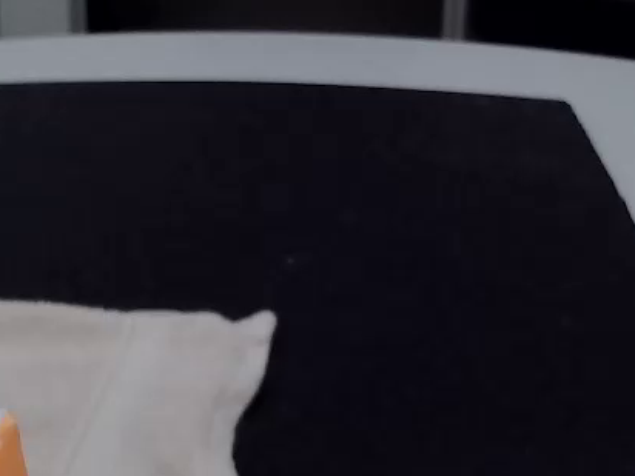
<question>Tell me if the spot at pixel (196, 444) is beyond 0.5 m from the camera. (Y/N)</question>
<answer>N</answer>
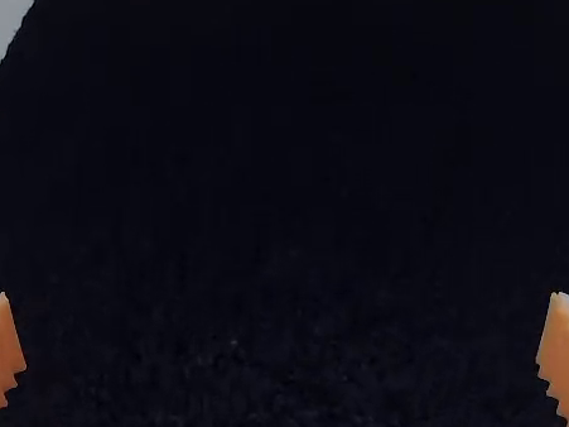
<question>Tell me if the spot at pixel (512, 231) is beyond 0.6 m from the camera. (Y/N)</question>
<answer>N</answer>
